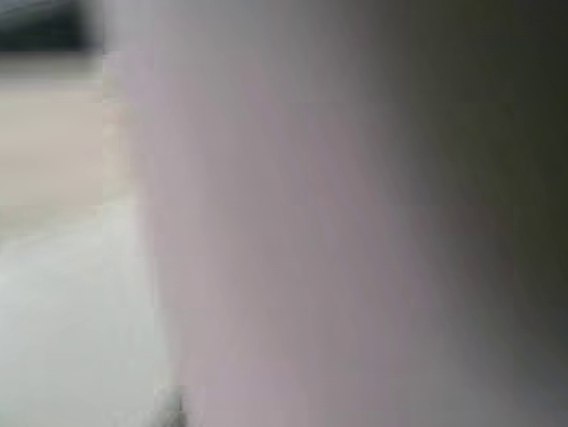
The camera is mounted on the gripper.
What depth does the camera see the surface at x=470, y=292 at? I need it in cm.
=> 4.7 cm
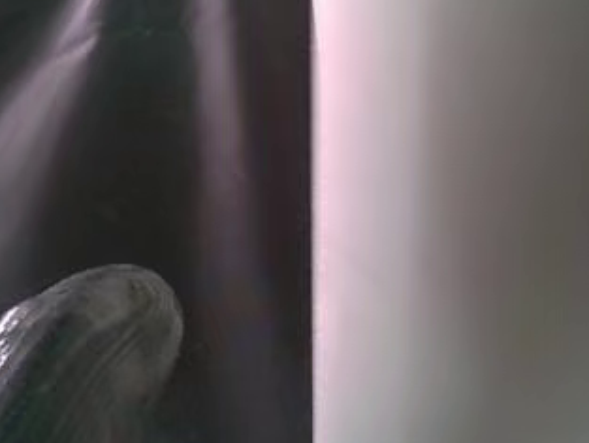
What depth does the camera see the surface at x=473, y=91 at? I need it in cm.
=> 6.6 cm
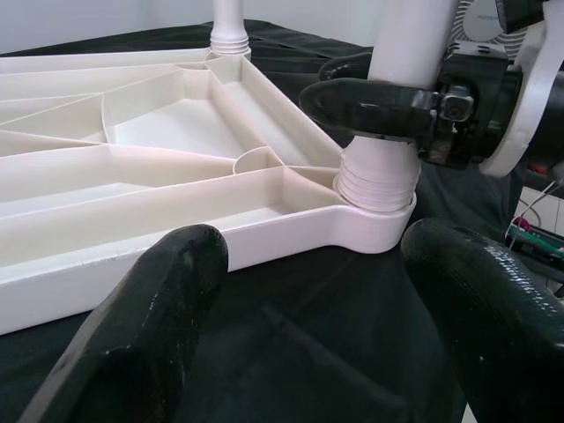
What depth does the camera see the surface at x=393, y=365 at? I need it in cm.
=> 16.2 cm
